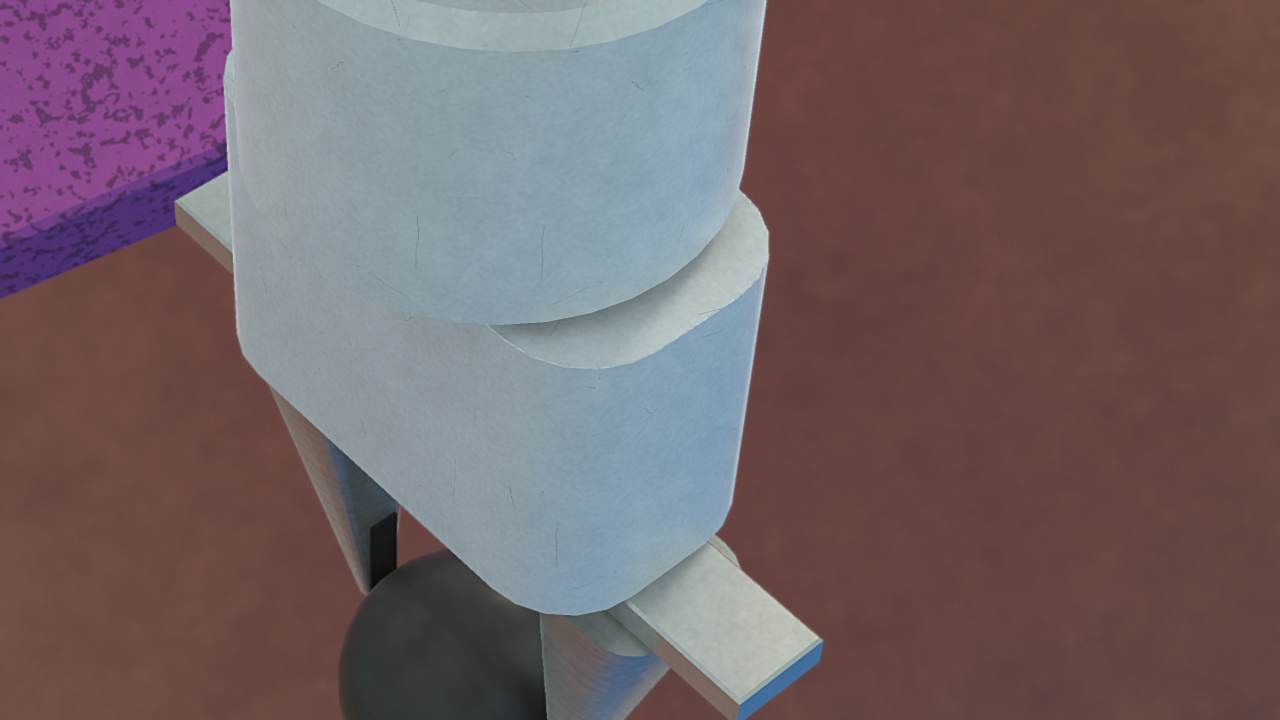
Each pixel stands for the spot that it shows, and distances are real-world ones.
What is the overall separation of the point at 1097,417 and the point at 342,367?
1.187m

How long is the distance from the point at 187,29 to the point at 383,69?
398mm

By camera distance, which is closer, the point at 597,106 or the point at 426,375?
the point at 597,106

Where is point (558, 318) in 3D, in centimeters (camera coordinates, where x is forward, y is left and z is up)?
(35.6, 1.0, 0.5)

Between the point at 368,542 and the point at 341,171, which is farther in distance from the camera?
the point at 368,542

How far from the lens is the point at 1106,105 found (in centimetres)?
161.5

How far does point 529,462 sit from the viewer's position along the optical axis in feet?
1.216

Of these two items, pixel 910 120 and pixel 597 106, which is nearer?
pixel 597 106

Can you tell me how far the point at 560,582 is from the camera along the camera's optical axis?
38.8 cm

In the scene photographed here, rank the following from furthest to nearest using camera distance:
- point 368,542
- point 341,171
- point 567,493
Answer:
point 368,542 → point 567,493 → point 341,171

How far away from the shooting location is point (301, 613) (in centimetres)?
151.0

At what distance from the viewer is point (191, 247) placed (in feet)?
5.207

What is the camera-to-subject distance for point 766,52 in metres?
1.628

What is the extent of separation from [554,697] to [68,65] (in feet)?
1.088

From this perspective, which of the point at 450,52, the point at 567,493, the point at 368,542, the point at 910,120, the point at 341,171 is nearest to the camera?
the point at 450,52

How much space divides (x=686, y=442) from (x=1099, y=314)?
1215 millimetres

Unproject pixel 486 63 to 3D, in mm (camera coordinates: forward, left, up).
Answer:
(322, 17, 33)

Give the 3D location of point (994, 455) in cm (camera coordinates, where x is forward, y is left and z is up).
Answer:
(154.0, -19.0, -5.1)

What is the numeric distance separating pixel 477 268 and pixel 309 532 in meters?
1.194

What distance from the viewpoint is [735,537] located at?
60.00 inches

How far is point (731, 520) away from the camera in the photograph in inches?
60.14

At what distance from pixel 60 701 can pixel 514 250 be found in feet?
3.936

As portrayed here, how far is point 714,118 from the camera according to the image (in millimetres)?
347
